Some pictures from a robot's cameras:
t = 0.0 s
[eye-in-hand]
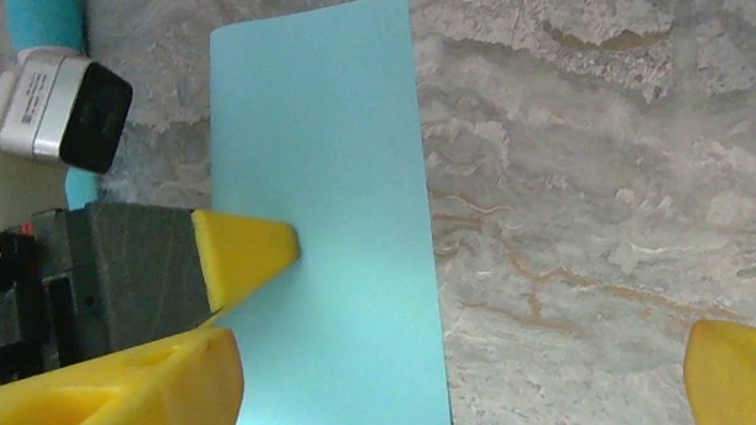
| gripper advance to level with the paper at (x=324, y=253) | 130 millimeters |
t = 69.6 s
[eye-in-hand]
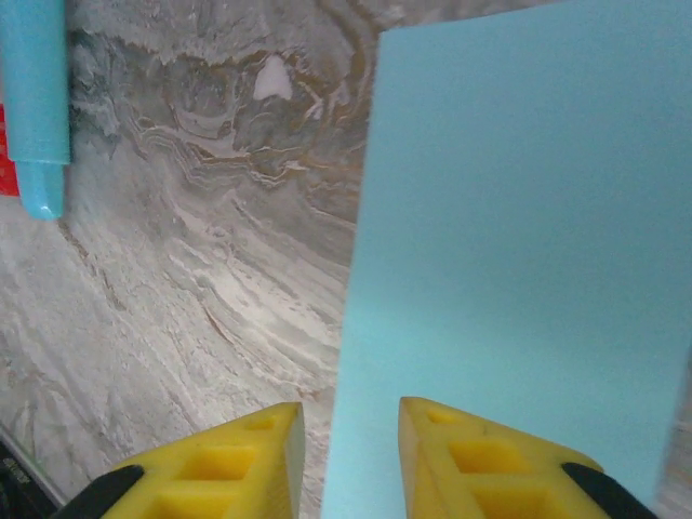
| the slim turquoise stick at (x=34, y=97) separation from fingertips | 276 millimeters |
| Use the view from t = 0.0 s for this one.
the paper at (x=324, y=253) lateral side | left |
